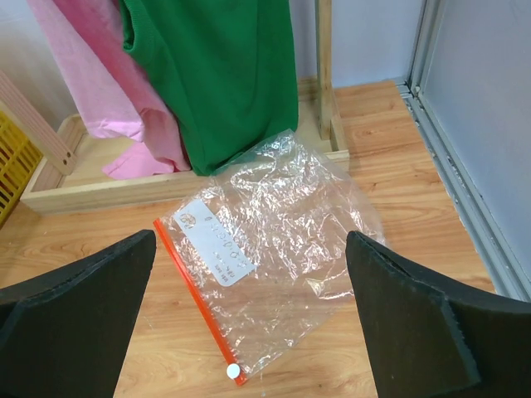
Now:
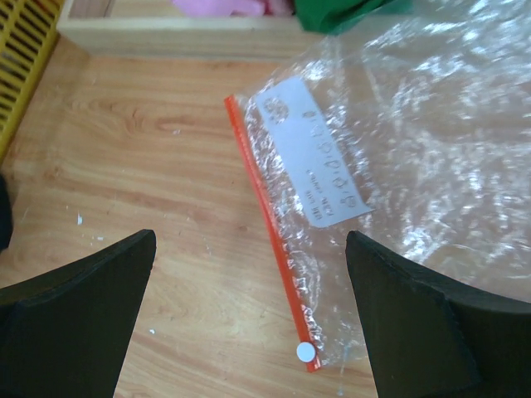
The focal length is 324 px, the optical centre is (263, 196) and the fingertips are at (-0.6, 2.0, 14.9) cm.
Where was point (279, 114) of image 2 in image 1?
[190, 223]
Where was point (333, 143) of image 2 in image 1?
[225, 232]
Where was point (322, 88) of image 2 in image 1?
[213, 202]
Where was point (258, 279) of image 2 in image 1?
[191, 335]
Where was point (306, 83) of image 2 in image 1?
[204, 201]
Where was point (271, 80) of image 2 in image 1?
[183, 204]
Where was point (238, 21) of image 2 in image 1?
[158, 177]
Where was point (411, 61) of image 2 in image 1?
[255, 182]
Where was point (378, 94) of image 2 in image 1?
[243, 200]
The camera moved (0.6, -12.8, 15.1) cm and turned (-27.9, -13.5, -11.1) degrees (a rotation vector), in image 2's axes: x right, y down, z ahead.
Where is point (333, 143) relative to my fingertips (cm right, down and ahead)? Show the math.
Same point in image 1: (225, 232)
Lens distortion: small
Corrected for the turn = (225, 232) rotated by (27.9, 13.5, 11.1) degrees = (313, 67)
Parallax in y = 67 - 143 = -76 px
Pixels from centre = 67 - 196 = -129 px
Depth = (focal length * move down - pixels from centre * move ahead) / parallax = (324 * (-12.8) - (-129) * 15.1) / (-76) = (-4147.2 - (-1947.9)) / (-76) = -2199.3 / (-76) = 28.9 cm
Right of the camera = (x - centre x) * depth / focal length = (333 - 263) * 28.9 / 324 = 6.2 cm
Down from the camera = (y - centre y) * depth / focal length = (143 - 196) * 28.9 / 324 = -4.7 cm
Offset = (right, down, depth) - fingertips = (6.2, -4.7, 28.9) - (-0.6, 2.0, 14.9) = (6.8, -6.7, 14.0) cm
Between the fingers? no
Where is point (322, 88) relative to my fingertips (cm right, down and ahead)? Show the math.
Same point in image 1: (213, 202)
Lens distortion: small
Corrected for the turn = (213, 202) rotated by (27.9, 13.5, 11.1) degrees = (306, 30)
Parallax in y = 30 - 88 = -58 px
Pixels from centre = 30 - 196 = -166 px
Depth = (focal length * move down - pixels from centre * move ahead) / parallax = (324 * (-12.8) - (-166) * 15.1) / (-58) = (-4147.2 - (-2506.6)) / (-58) = -1640.6 / (-58) = 28.3 cm
Right of the camera = (x - centre x) * depth / focal length = (322 - 263) * 28.3 / 324 = 5.2 cm
Down from the camera = (y - centre y) * depth / focal length = (88 - 196) * 28.3 / 324 = -9.4 cm
Offset = (right, down, depth) - fingertips = (5.2, -9.4, 28.3) - (-0.6, 2.0, 14.9) = (5.8, -11.4, 13.4) cm
Between the fingers? no
